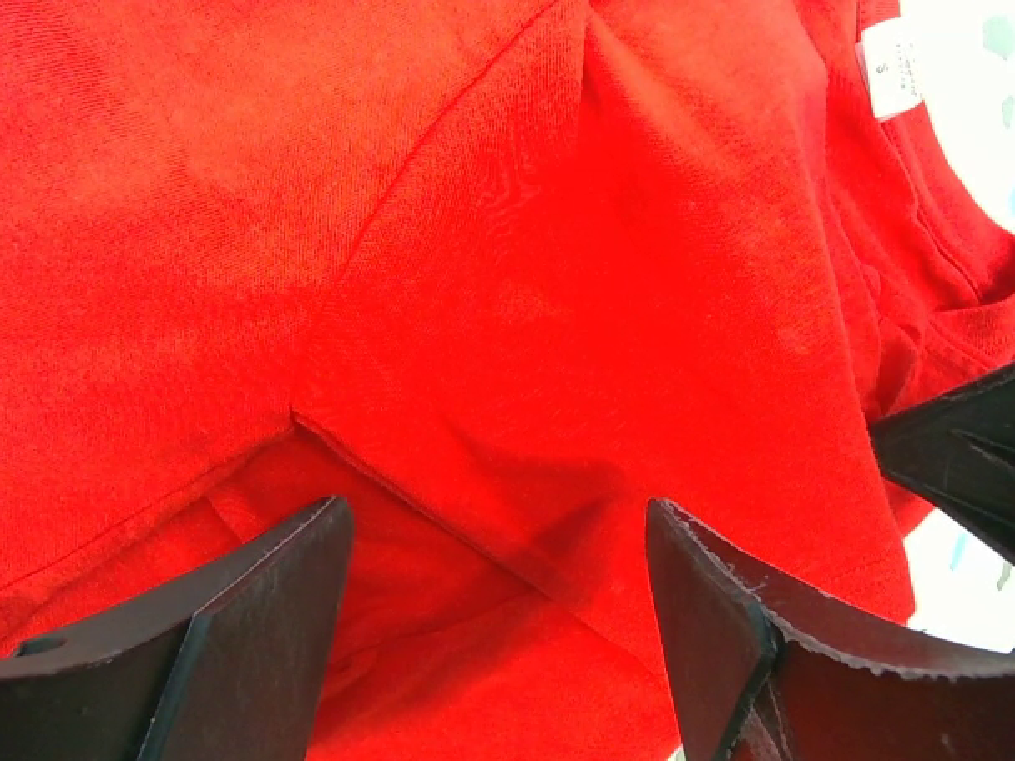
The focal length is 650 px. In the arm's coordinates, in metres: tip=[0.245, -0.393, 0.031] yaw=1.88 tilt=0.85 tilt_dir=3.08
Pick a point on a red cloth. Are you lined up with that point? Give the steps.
Red cloth: pixel (499, 271)
Where the gripper would land, going straight down: (486, 507)
Offset right in the picture ≈ 0.001 m
Offset up in the picture ≈ 0.054 m
Picture right, in the arm's axes = (cos(yaw), sin(yaw)) = (cos(1.88), sin(1.88)) = (-0.304, 0.953)
Picture up, in the arm's axes = (-sin(yaw), cos(yaw)) = (-0.953, -0.304)
Move = offset right * picture right + offset up * picture up = 0.001 * (-0.304, 0.953) + 0.054 * (-0.953, -0.304) = (-0.052, -0.015) m
New position = tip + move = (0.245, -0.393) + (-0.052, -0.015) = (0.193, -0.408) m
Length of the move = sqrt((-0.052)^2 + (-0.015)^2) = 0.054 m
Lined up (within 0.02 m)? 0.054 >= 0.02, so no
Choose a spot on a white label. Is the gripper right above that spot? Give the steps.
White label: pixel (885, 50)
Where the gripper would land, going straight down: (486, 507)
Offset right in the picture ≈ 0.121 m
Offset up in the picture ≈ 0.127 m
Picture right, in the arm's axes = (cos(yaw), sin(yaw)) = (cos(1.88), sin(1.88)) = (-0.304, 0.953)
Picture up, in the arm's axes = (-sin(yaw), cos(yaw)) = (-0.953, -0.304)
Move = offset right * picture right + offset up * picture up = 0.121 * (-0.304, 0.953) + 0.127 * (-0.953, -0.304) = (-0.158, 0.077) m
New position = tip + move = (0.245, -0.393) + (-0.158, 0.077) = (0.087, -0.316) m
Length of the move = sqrt((-0.158)^2 + 0.077^2) = 0.176 m
Lined up (within 0.02 m)? 0.176 >= 0.02, so no
